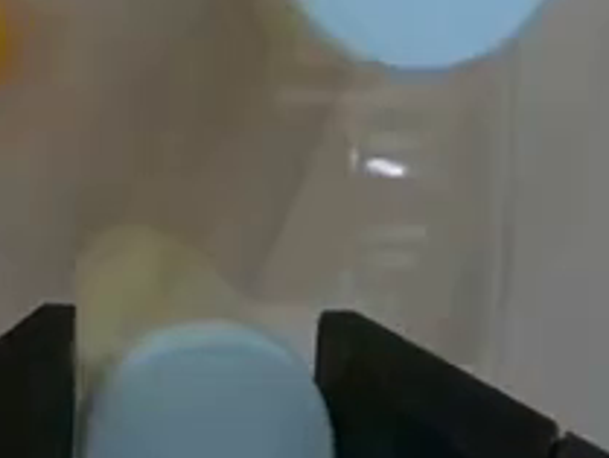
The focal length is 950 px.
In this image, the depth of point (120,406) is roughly nine centimetres.
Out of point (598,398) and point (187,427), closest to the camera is point (187,427).
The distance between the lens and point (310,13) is nine centimetres.
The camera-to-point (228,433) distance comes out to ten centimetres.
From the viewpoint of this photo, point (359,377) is nine centimetres away.
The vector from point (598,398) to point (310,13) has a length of eleven centimetres.
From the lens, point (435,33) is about nine centimetres away.
